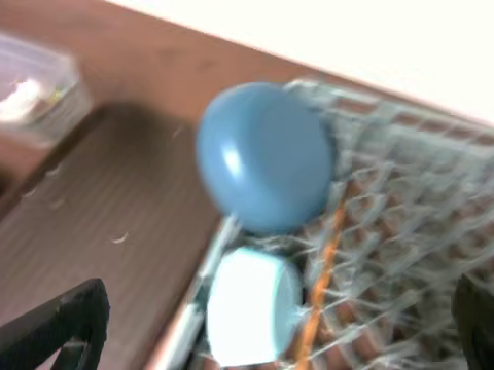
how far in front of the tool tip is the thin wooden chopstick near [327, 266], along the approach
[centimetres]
27.7 cm.
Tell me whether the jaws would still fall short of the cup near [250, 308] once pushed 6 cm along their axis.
Yes.
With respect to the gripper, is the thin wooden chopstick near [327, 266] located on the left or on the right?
Right.
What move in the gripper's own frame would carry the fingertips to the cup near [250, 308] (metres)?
Left 0.029 m; down 0.151 m; forward 0.149 m.
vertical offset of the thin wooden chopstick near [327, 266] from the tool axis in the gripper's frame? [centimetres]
Down 20.6 cm.
